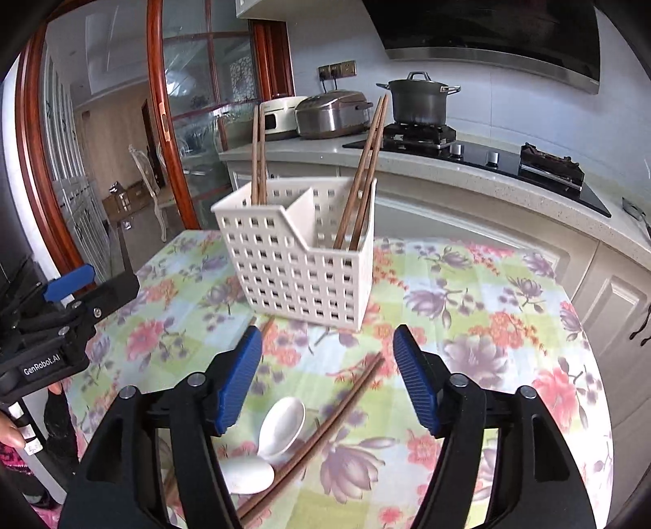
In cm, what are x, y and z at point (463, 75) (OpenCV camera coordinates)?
(56.1, -79.8, 68.7)

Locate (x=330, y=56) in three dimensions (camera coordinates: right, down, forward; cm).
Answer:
(2.1, -116.0, 100.9)

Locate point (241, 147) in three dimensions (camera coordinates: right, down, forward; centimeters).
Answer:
(-45.0, -63.5, 115.6)

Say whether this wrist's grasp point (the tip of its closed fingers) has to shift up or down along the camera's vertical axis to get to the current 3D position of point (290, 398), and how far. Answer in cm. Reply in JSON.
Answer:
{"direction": "down", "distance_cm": 7.1}

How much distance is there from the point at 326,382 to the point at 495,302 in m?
0.241

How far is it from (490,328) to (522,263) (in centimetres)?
18.4

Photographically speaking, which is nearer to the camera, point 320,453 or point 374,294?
point 320,453

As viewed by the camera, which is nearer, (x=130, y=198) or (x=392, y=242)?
(x=392, y=242)

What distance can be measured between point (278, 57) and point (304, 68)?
22.0cm

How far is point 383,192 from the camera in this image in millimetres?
663

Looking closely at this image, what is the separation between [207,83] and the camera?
1.011m

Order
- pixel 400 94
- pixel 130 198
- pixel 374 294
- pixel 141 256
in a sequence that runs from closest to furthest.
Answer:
pixel 374 294
pixel 400 94
pixel 141 256
pixel 130 198

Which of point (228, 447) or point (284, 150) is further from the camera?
point (284, 150)

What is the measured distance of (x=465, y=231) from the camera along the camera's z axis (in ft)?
1.779

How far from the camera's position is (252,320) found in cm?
29.8

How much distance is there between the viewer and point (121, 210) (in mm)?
3655

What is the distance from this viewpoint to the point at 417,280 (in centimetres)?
33.5

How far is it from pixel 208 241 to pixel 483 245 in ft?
1.781

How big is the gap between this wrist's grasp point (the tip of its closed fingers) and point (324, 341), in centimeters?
14.5

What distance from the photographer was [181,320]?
1.006 ft

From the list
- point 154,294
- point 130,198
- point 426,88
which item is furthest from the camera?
point 130,198

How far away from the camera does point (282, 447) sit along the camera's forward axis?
0.170 meters

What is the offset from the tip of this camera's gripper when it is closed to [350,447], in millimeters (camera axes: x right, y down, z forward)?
(18, 112, 42)

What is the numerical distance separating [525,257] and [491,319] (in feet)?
0.641

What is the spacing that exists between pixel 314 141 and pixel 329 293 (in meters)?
0.847

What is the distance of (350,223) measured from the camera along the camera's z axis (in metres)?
0.253

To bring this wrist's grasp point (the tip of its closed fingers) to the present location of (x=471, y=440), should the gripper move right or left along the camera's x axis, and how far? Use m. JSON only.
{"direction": "right", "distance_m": 0.038}
